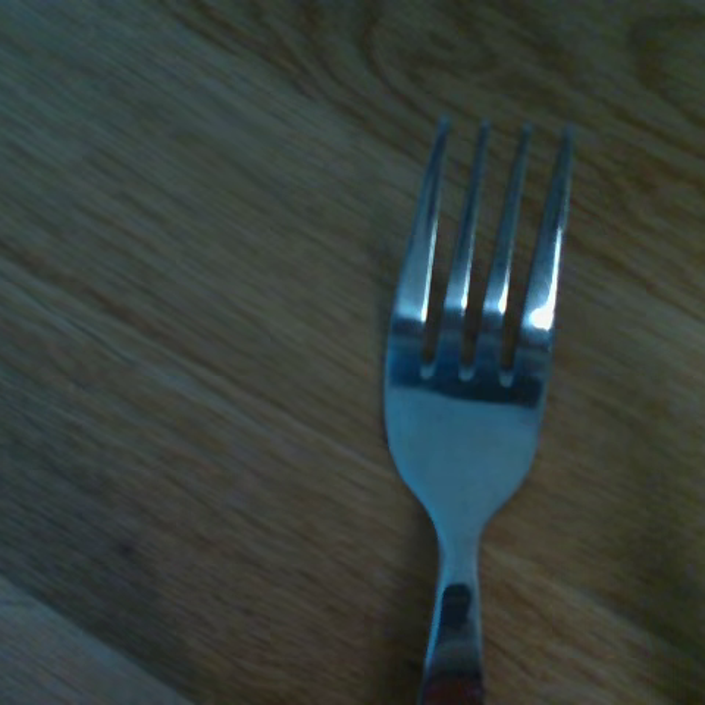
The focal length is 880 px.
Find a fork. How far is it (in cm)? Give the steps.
Location: (461, 417)
Endpoints: (385, 403), (539, 421)
Apparent size = √((539 - 385)² + (421 - 403)²) = 155 px
Physical size ≈ 2.6 cm
Distance = focal length · physical size / apparent size = 880 · 2.6 / 155 = 14.8 cm
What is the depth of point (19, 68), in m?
0.162
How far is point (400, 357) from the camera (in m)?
0.152
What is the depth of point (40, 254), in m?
0.157
